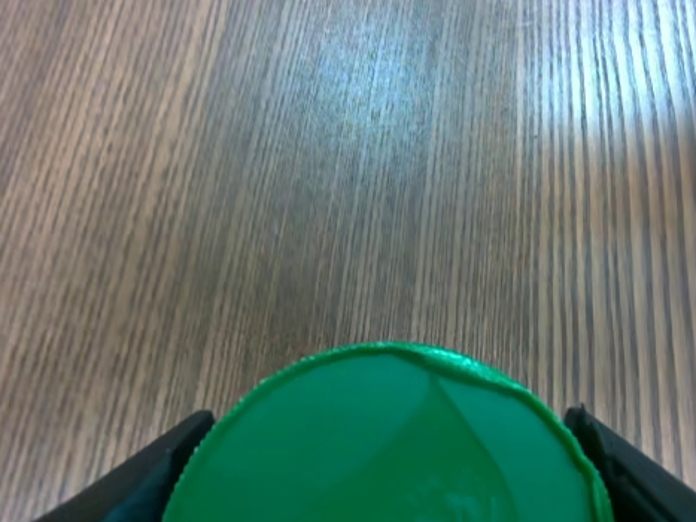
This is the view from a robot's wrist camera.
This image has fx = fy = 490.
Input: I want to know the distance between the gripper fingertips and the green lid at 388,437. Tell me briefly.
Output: Straight-line range from the fingertips to the green lid at 388,437: 2.7 centimetres.
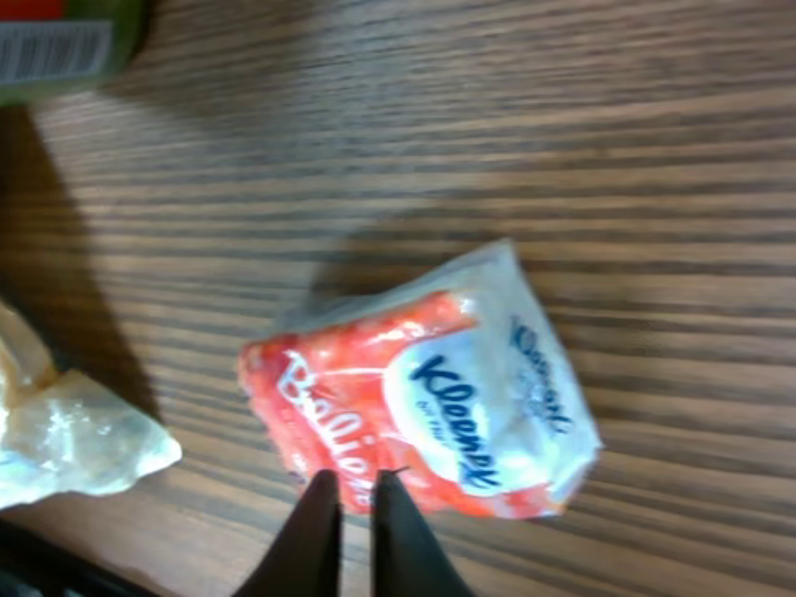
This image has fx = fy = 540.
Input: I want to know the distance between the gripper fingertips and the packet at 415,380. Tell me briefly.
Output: Straight-line range from the fingertips to the packet at 415,380: 2.3 centimetres.
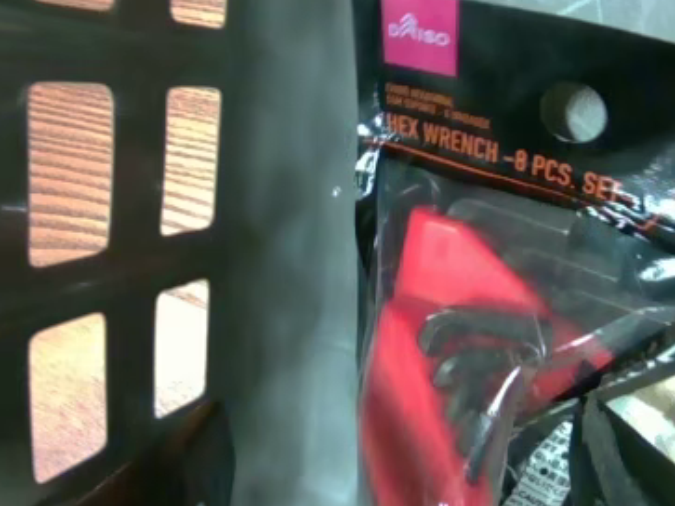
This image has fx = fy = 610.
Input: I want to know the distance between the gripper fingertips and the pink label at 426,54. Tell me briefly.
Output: Straight-line range from the fingertips to the pink label at 426,54: 6.1 centimetres.
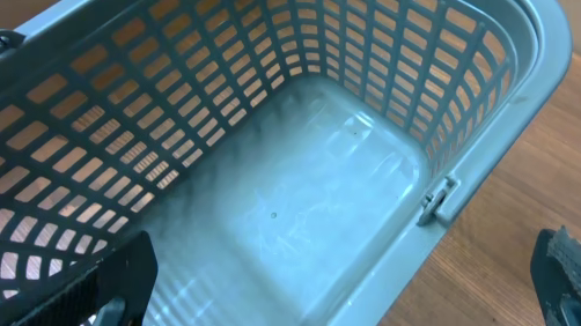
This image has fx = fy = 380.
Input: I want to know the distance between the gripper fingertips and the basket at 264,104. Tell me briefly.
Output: Straight-line range from the fingertips to the basket at 264,104: 41.8 centimetres.
